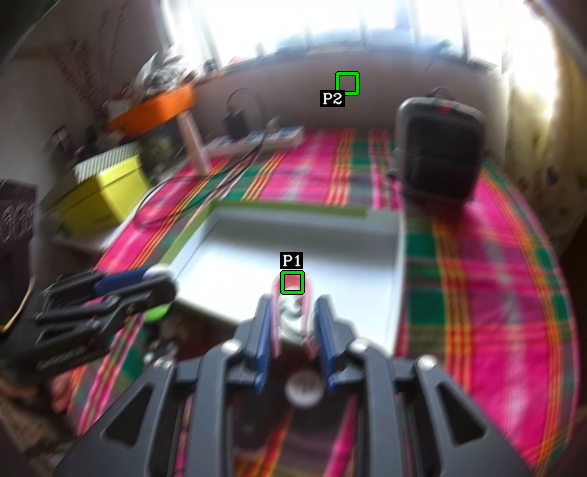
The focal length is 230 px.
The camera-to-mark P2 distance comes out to 0.441 m.
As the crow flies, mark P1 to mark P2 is 0.546 m.
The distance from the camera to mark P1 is 0.125 m.
